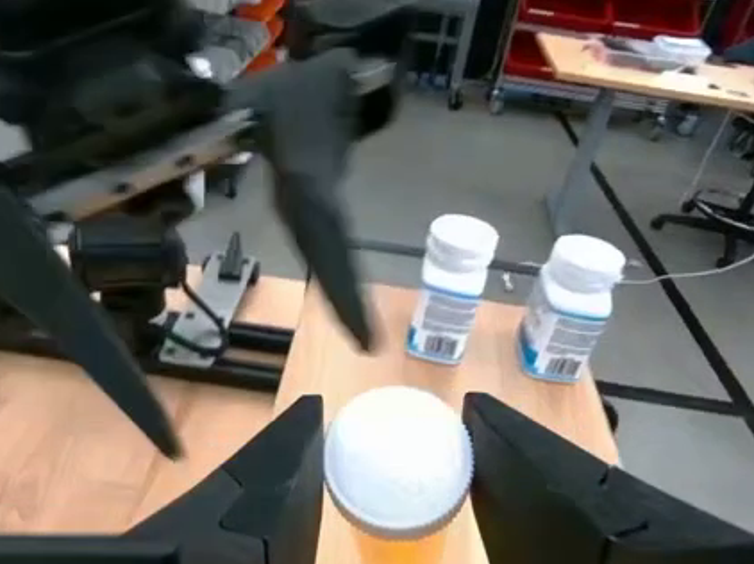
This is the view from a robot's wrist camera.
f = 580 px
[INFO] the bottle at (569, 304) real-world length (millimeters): 89
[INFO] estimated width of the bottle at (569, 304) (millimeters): 44
